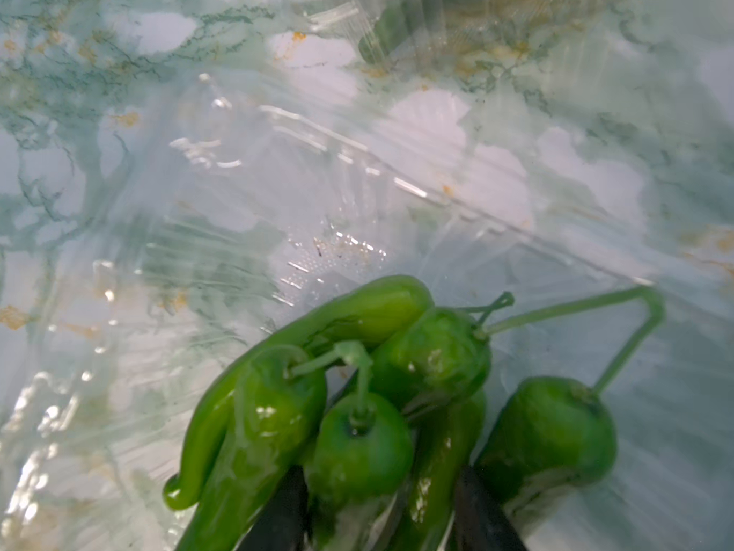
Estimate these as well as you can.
Q1. What is the direct line distance between point (446, 524) and the peppers seen at (431, 351)? Round it.
A1. 0.05 meters.

Q2. I want to know how far point (446, 524) is from the camera. Round it.
A2. 0.10 meters.

Q3. is point (199, 235) behind the peppers seen at (431, 351) depth-wise
(yes/no)
A3. Yes.

Q4. How far is point (420, 55) from me, looking through this camera? Round it.
A4. 0.15 meters.

